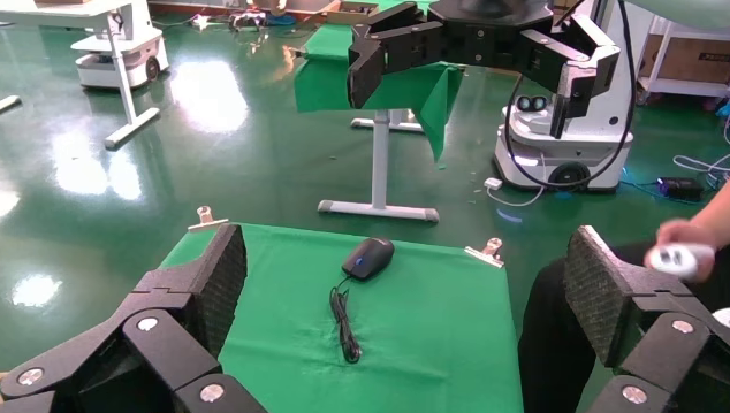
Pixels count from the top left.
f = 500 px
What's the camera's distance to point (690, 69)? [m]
About 3.76 m

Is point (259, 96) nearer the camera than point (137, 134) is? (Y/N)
N

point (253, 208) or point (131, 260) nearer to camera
Point (131, 260)

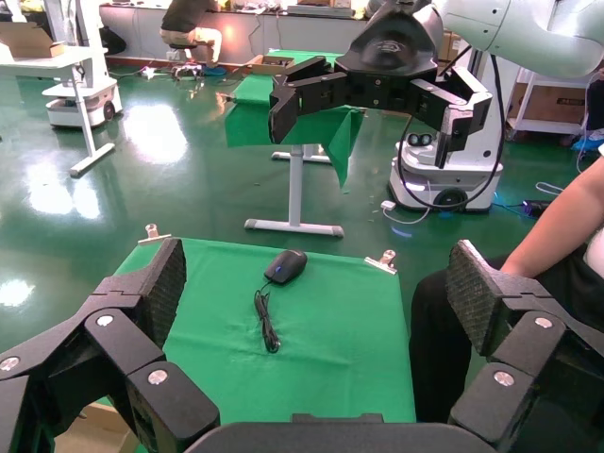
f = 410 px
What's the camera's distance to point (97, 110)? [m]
About 3.75 m

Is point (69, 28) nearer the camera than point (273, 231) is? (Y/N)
N

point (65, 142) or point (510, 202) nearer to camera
Point (510, 202)

